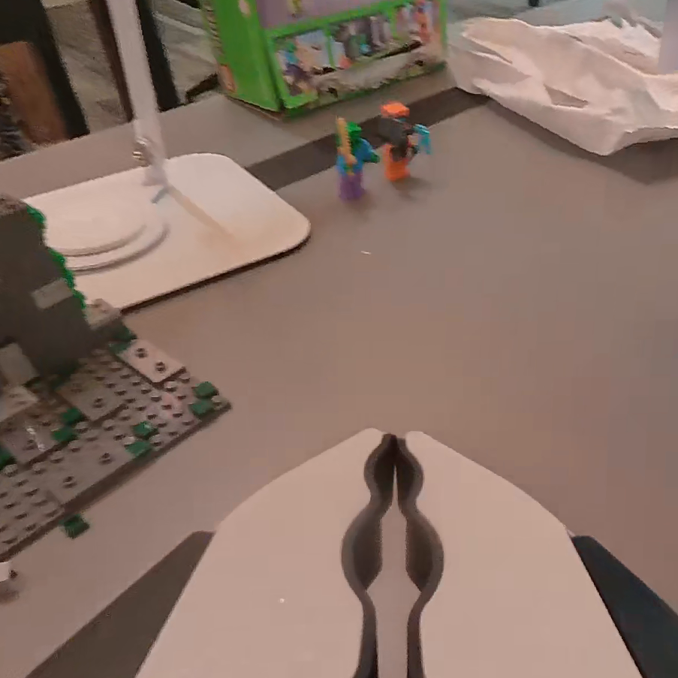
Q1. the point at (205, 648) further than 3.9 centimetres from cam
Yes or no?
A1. Yes.

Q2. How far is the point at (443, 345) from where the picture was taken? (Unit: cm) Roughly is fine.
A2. Approx. 30 centimetres.

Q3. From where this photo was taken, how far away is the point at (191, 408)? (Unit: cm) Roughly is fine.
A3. Approx. 27 centimetres.

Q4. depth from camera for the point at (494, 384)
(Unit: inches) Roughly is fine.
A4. Approx. 11 inches.

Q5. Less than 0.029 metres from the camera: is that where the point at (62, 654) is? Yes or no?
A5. No.

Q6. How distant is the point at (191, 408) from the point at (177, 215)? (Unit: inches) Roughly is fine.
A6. Approx. 8 inches.

